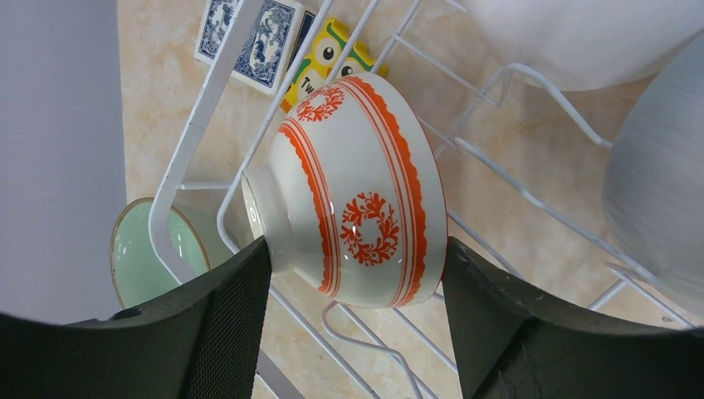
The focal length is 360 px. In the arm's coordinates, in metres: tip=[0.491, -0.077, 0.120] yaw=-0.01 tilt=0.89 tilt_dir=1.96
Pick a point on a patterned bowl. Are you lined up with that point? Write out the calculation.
Patterned bowl: at (345, 199)
Where the gripper would land if it went straight down: (357, 246)
Gap right in the image ≈ 0.008 m, after correcting for the viewing angle (in raw pixels, the point is left of the landing spot)
Gap up in the image ≈ 0.022 m
Image right, in the arm's axes = (cos(yaw), sin(yaw)) = (cos(-0.01), sin(-0.01)) = (1.000, -0.010)
Image up, in the arm's axes = (-sin(yaw), cos(yaw)) = (0.010, 1.000)
Move = gap right * image right + gap up * image up = 0.008 * (1.000, -0.010) + 0.022 * (0.010, 1.000) = (0.008, 0.022) m
Target = tip + move = (0.491, -0.077) + (0.008, 0.022) = (0.499, -0.055) m
Distance to move = sqrt(0.008^2 + 0.022^2) = 0.023 m
Lined up (within 0.02 m)? 0.023 >= 0.02, so no
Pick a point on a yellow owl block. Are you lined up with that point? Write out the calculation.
Yellow owl block: at (330, 39)
Where the gripper would land if it went straight down: (357, 246)
Gap right in the image ≈ -0.055 m
Gap up in the image ≈ 0.116 m
Image right, in the arm's axes = (cos(yaw), sin(yaw)) = (cos(-0.01), sin(-0.01)) = (1.000, -0.010)
Image up, in the arm's axes = (-sin(yaw), cos(yaw)) = (0.010, 1.000)
Move = gap right * image right + gap up * image up = -0.055 * (1.000, -0.010) + 0.116 * (0.010, 1.000) = (-0.054, 0.117) m
Target = tip + move = (0.491, -0.077) + (-0.054, 0.117) = (0.437, 0.040) m
Distance to move = sqrt((-0.054)^2 + 0.117^2) = 0.129 m
Lined up (within 0.02 m)? 0.129 >= 0.02, so no
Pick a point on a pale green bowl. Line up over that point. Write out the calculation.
Pale green bowl: at (143, 280)
Where the gripper would land if it went straight down: (357, 246)
Gap right in the image ≈ -0.223 m
Gap up in the image ≈ -0.058 m
Image right, in the arm's axes = (cos(yaw), sin(yaw)) = (cos(-0.01), sin(-0.01)) = (1.000, -0.010)
Image up, in the arm's axes = (-sin(yaw), cos(yaw)) = (0.010, 1.000)
Move = gap right * image right + gap up * image up = -0.223 * (1.000, -0.010) + (-0.058) * (0.010, 1.000) = (-0.224, -0.056) m
Target = tip + move = (0.491, -0.077) + (-0.224, -0.056) = (0.267, -0.133) m
Distance to move = sqrt((-0.224)^2 + (-0.056)^2) = 0.231 m
Lined up already (within 0.02 m)? 0.231 >= 0.02, so no
